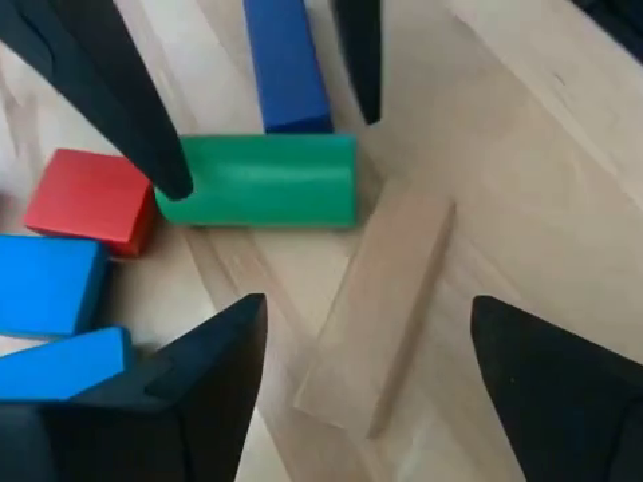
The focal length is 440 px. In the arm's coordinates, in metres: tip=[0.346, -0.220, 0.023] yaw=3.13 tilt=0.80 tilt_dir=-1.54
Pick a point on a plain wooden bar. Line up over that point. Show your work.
Plain wooden bar: at (377, 312)
Going straight down, the gripper lands at: (368, 342)
Offset right in the image: about 0.003 m
Offset up in the image: about 0.009 m
Image right, in the arm's axes = (cos(yaw), sin(yaw)) = (cos(3.13), sin(3.13)) = (-1.000, 0.012)
Image up, in the arm's axes = (-sin(yaw), cos(yaw)) = (-0.012, -1.000)
Move = offset right * image right + offset up * image up = 0.003 * (-1.000, 0.012) + 0.009 * (-0.012, -1.000) = (-0.003, -0.009) m
New position = tip + move = (0.346, -0.220) + (-0.003, -0.009) = (0.343, -0.229) m
Length of the move = sqrt((-0.003)^2 + (-0.009)^2) = 0.009 m
Lined up before moving (within 0.02 m)? 0.009 < 0.02, so yes
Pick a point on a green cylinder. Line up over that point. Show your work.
Green cylinder: at (256, 181)
Going straight down, the gripper lands at: (368, 342)
Offset right in the image: about -0.033 m
Offset up in the image: about 0.044 m
Image right, in the arm's axes = (cos(yaw), sin(yaw)) = (cos(3.13), sin(3.13)) = (-1.000, 0.012)
Image up, in the arm's axes = (-sin(yaw), cos(yaw)) = (-0.012, -1.000)
Move = offset right * image right + offset up * image up = -0.033 * (-1.000, 0.012) + 0.044 * (-0.012, -1.000) = (0.032, -0.044) m
New position = tip + move = (0.346, -0.220) + (0.032, -0.044) = (0.378, -0.264) m
Length of the move = sqrt(0.032^2 + (-0.044)^2) = 0.054 m
Lined up before moving (within 0.02 m)? 0.054 >= 0.02, so no
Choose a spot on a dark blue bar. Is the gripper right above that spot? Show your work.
Dark blue bar: at (284, 66)
Going straight down, the gripper lands at: (368, 342)
Offset right in the image: about -0.027 m
Offset up in the image: about 0.098 m
Image right, in the arm's axes = (cos(yaw), sin(yaw)) = (cos(3.13), sin(3.13)) = (-1.000, 0.012)
Image up, in the arm's axes = (-sin(yaw), cos(yaw)) = (-0.012, -1.000)
Move = offset right * image right + offset up * image up = -0.027 * (-1.000, 0.012) + 0.098 * (-0.012, -1.000) = (0.026, -0.098) m
New position = tip + move = (0.346, -0.220) + (0.026, -0.098) = (0.372, -0.318) m
Length of the move = sqrt(0.026^2 + (-0.098)^2) = 0.101 m
Lined up (within 0.02 m)? 0.101 >= 0.02, so no
